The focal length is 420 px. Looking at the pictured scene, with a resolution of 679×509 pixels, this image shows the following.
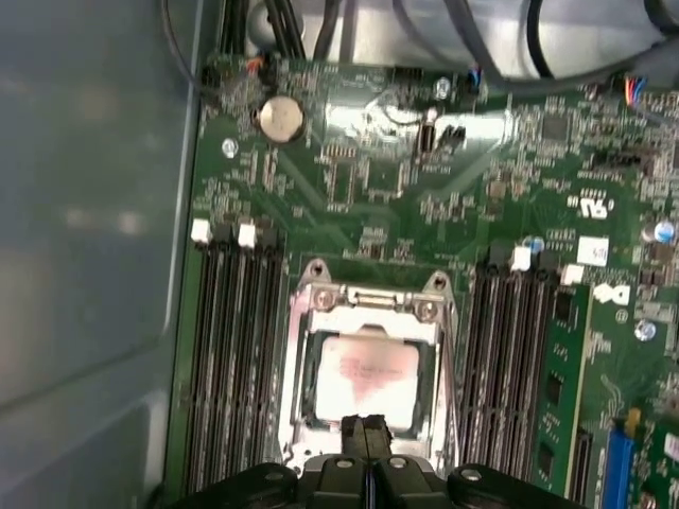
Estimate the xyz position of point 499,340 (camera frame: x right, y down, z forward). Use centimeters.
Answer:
(7.2, 3.6, 18.6)

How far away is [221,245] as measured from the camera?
0.181m

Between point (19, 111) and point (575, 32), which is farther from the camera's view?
point (575, 32)

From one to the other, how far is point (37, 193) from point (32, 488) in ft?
0.278

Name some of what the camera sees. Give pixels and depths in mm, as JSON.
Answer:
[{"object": "cpu", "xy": [366, 373], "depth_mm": 184}, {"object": "motherboard", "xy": [350, 180], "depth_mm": 192}]

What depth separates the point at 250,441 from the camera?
0.195 metres

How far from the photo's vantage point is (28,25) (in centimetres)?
10.0

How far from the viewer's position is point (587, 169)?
186 mm

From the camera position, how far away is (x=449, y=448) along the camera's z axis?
7.43 inches

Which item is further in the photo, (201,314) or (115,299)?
(201,314)

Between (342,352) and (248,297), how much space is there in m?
0.049

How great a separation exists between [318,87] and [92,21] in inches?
3.75

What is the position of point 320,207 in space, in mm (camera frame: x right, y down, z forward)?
(-8, -24, 193)

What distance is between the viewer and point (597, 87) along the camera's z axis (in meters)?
0.185

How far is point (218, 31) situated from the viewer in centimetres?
20.6

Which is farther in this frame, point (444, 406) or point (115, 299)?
point (444, 406)

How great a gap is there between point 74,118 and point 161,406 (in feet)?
0.436

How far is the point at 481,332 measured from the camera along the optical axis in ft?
0.613
